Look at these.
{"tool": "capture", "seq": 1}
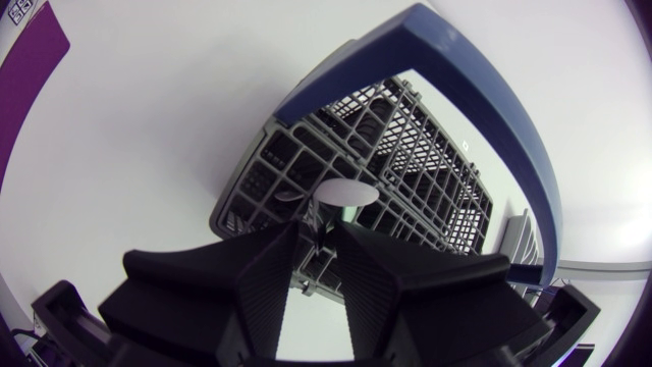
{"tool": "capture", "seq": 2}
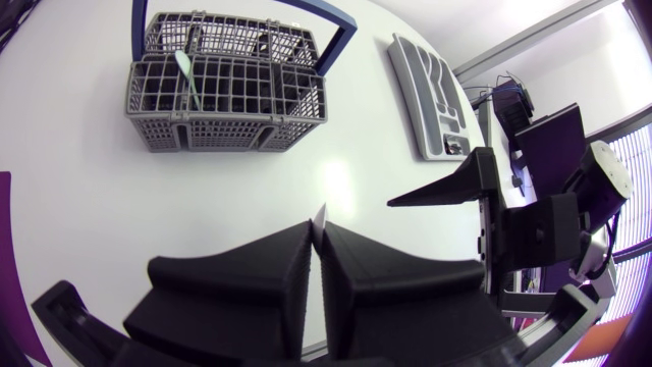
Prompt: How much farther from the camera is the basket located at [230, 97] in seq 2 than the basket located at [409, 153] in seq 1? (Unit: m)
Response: 0.058

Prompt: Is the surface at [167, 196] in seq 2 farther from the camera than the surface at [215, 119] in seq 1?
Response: Yes

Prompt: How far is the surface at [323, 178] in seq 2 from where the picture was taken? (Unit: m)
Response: 0.376

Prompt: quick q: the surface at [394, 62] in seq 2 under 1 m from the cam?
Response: Yes

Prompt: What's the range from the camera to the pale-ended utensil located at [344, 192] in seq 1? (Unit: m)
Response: 0.098

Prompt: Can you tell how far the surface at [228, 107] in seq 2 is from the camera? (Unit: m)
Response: 0.206

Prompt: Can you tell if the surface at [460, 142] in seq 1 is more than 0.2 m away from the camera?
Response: Yes

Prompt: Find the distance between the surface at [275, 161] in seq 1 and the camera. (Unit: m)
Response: 0.119

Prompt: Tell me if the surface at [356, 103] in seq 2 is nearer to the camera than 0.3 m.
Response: No

